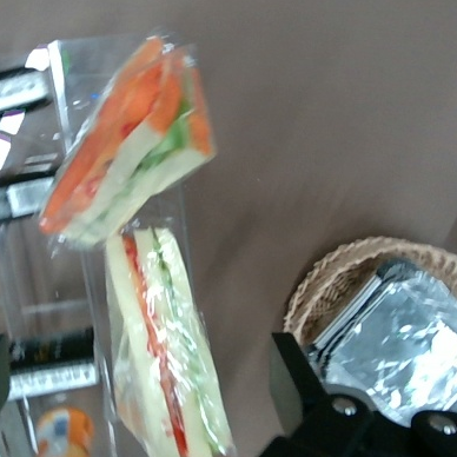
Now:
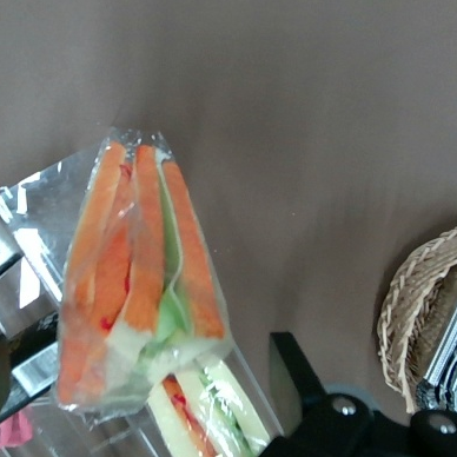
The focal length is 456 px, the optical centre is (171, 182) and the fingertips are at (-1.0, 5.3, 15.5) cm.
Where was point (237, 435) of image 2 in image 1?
[169, 289]
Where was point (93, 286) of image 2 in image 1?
[129, 97]
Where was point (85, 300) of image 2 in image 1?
[120, 105]
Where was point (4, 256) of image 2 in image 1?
[37, 93]
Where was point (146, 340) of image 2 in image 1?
[154, 144]
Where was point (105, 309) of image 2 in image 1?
[131, 116]
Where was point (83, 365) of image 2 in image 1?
[87, 171]
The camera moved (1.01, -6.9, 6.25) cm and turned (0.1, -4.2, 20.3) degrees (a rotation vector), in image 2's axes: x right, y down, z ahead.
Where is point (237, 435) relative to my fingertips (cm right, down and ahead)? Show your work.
Same point in image 1: (169, 289)
Lens distortion: small
Corrected for the turn = (169, 289) rotated by (-0.1, 4.2, -20.3) degrees = (239, 279)
Disparity in y = 279 - 435 = -156 px
Pixels from centre = 279 - 182 = 97 px
Depth = (focal length × move down - pixels from centre × move ahead) / disparity = (456 × (-6.9) - 97 × 6.25) / (-156) = (-3146.4 - 606.25) / (-156) = -3752.65 / (-156) = 24.1 cm
Right of the camera ≈ 3.5 cm
Down from the camera ≈ 13.6 cm
Offset = (right, down, depth) - fingertips = (3.5, 13.6, 24.1) - (-1.0, 5.3, 15.5) = (4.5, 8.3, 8.6) cm
Would the fingertips close on that exact spot? no
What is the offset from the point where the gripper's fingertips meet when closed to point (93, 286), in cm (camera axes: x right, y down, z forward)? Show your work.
Same point in image 1: (129, 97)
Lens distortion: small
Corrected for the turn = (129, 97) rotated by (-0.1, 4.2, -20.3) degrees = (135, 112)
Disparity in y = 112 - 286 = -174 px
Pixels from centre = 112 - 182 = -70 px
Depth = (focal length × move down - pixels from centre × move ahead) / disparity = (456 × (-6.9) - (-70) × 6.25) / (-174) = (-3146.4 - (-437.5)) / (-174) = -2708.9 / (-174) = 15.6 cm
Right of the camera = (x - centre x) × depth / focal length = (93 - 171) × 15.6 / 456 = -2.7 cm
Down from the camera = (y - centre y) × depth / focal length = (286 - 182) × 15.6 / 456 = 3.6 cm
Offset = (right, down, depth) - fingertips = (-2.7, 3.6, 15.6) - (-1.0, 5.3, 15.5) = (-1.7, -1.7, 0.1) cm
Would the fingertips close on that exact spot? maybe
